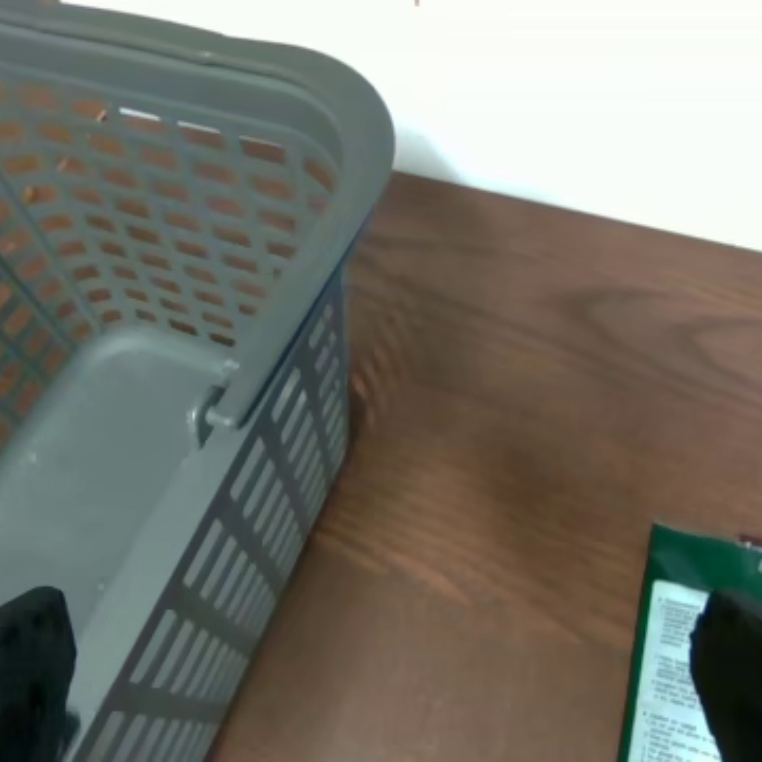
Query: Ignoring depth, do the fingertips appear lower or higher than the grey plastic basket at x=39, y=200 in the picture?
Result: lower
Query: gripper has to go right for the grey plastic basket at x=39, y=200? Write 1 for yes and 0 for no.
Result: 0
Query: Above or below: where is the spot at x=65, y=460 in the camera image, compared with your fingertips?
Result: above
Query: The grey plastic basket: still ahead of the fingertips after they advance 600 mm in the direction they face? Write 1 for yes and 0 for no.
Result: 0
